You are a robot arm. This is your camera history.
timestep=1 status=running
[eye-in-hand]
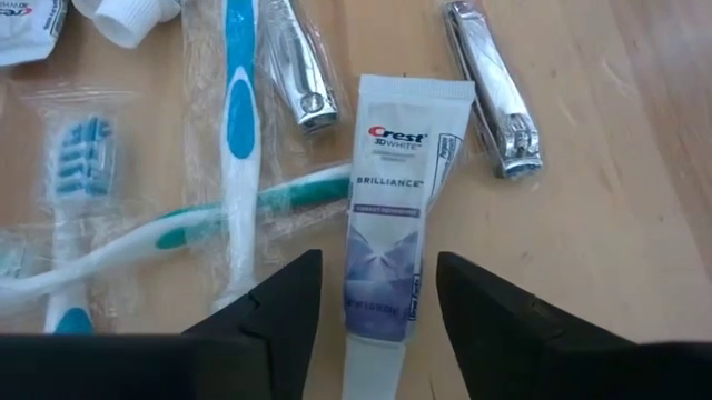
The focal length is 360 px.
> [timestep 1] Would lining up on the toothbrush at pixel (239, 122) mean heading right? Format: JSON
{"value": false}
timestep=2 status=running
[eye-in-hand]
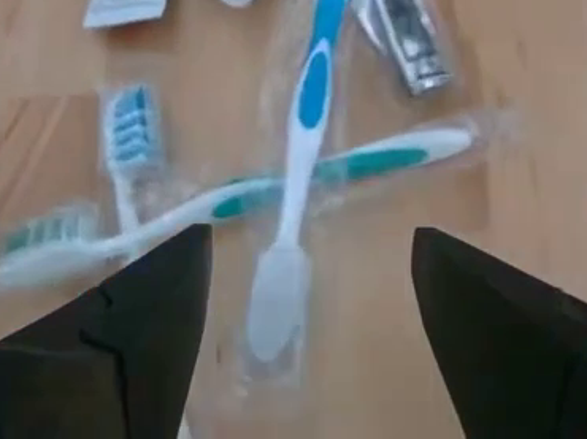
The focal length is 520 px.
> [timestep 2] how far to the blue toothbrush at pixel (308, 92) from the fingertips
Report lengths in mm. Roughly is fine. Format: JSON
{"value_mm": 76}
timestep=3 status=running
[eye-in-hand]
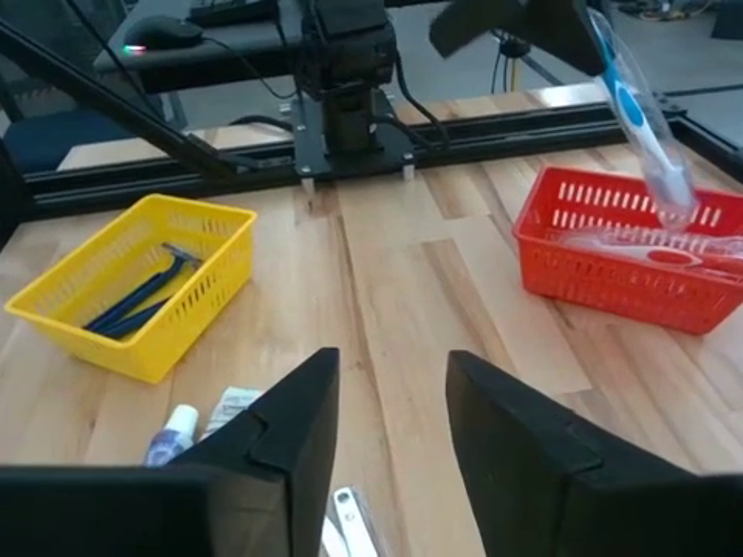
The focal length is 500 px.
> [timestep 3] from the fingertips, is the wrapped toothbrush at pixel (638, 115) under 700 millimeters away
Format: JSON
{"value": true}
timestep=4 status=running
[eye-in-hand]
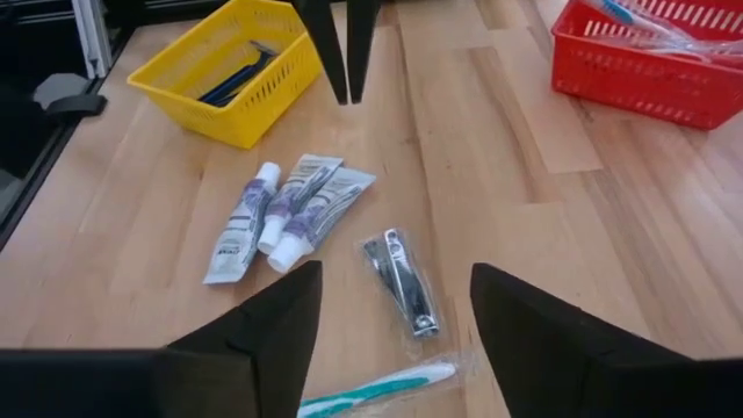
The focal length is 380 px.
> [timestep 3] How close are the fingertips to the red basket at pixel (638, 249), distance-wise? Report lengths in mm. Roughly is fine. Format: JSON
{"value_mm": 307}
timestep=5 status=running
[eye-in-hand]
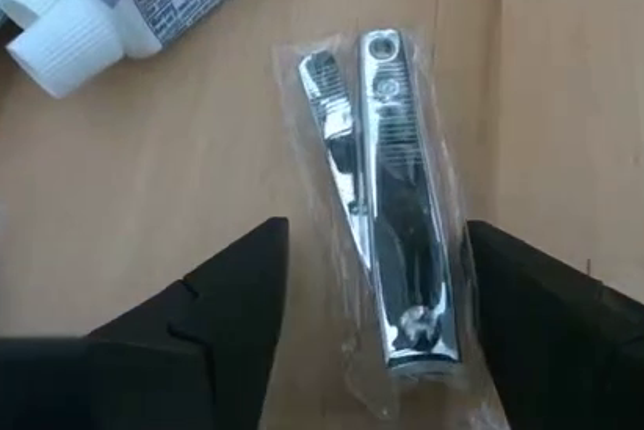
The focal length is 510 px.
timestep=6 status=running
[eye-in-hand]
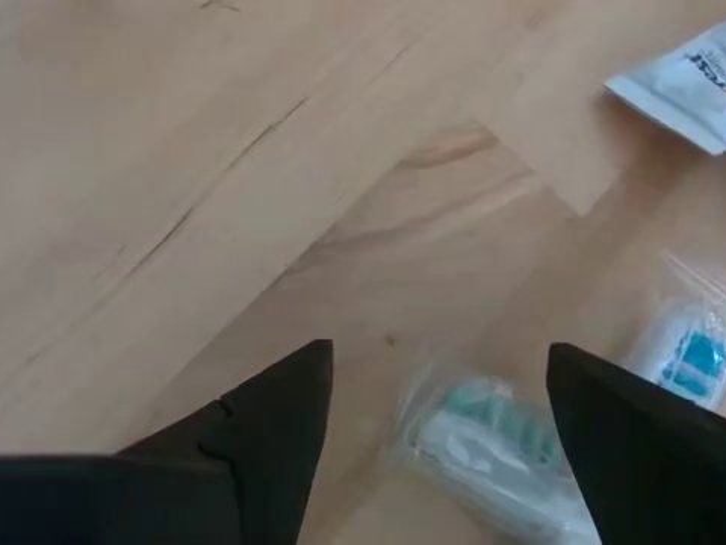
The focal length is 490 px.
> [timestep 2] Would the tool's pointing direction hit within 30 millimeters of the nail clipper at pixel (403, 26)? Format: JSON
{"value": false}
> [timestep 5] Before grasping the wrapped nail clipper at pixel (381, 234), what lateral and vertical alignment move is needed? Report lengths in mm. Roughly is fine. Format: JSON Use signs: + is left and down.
{"left_mm": 1, "down_mm": -2}
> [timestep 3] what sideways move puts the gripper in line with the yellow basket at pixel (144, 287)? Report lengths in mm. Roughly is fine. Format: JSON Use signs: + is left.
{"left_mm": 182}
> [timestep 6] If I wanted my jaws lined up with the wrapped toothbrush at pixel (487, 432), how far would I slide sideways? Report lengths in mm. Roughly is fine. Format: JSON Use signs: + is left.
{"left_mm": -9}
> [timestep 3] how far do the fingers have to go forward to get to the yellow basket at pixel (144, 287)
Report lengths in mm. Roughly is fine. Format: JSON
{"value_mm": 283}
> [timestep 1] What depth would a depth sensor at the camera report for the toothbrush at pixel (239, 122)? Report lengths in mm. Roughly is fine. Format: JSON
{"value_mm": 122}
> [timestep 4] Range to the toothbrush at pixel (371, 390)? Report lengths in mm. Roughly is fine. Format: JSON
{"value_mm": 198}
